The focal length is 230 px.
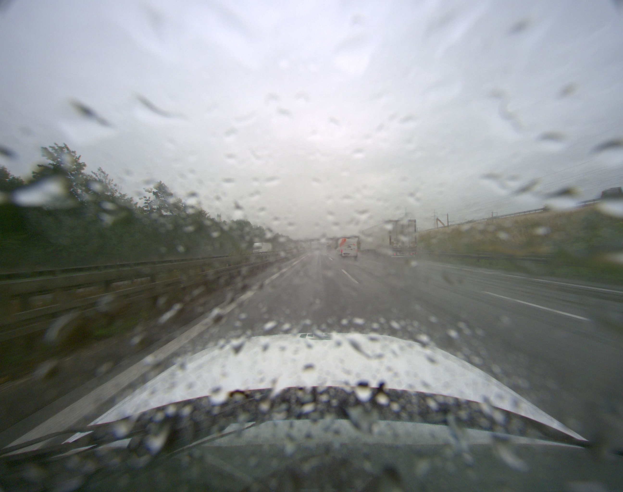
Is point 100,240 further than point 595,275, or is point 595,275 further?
point 100,240

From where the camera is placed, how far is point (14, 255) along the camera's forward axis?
22.2 m

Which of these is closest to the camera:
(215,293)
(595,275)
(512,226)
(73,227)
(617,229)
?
(215,293)

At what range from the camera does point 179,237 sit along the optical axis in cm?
4733

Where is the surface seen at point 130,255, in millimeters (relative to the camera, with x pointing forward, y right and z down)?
(33552, -26642, 1468)

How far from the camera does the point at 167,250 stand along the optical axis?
1740 inches

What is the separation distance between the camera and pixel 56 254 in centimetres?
2542

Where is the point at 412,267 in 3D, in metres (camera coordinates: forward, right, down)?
(21.56, 8.94, 2.07)

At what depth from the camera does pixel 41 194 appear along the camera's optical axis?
27024 millimetres

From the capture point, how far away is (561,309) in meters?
5.15

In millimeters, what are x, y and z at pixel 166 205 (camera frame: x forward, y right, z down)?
(46845, -30098, -7834)

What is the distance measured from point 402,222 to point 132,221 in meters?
42.3

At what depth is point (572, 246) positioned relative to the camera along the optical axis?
48.1 ft

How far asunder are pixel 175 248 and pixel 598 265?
53.9 m

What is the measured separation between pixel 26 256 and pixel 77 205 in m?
12.1

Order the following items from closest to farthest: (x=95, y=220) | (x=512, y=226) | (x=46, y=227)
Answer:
(x=512, y=226) → (x=46, y=227) → (x=95, y=220)

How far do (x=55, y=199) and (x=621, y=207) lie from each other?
5358 cm

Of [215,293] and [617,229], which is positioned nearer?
[215,293]

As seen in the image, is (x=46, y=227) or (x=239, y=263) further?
(x=46, y=227)

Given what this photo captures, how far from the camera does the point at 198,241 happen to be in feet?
177

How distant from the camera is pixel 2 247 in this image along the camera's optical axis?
72.3ft

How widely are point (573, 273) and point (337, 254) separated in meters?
17.3

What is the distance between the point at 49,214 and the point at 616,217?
53.3 metres
